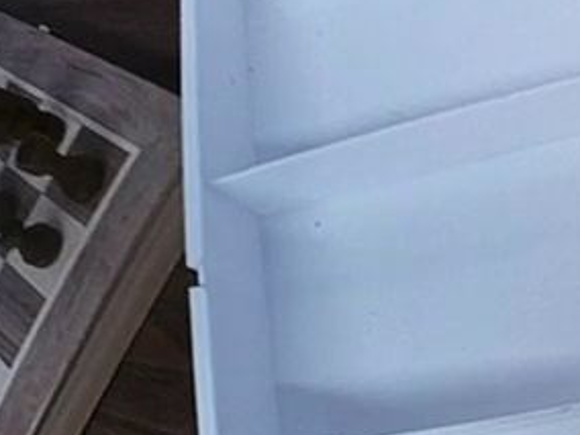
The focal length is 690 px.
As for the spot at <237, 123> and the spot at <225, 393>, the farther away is the spot at <237, 123>.
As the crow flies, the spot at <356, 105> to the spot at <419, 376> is 9cm.
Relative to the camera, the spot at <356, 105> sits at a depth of 23cm.
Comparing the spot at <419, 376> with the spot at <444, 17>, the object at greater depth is the spot at <444, 17>.
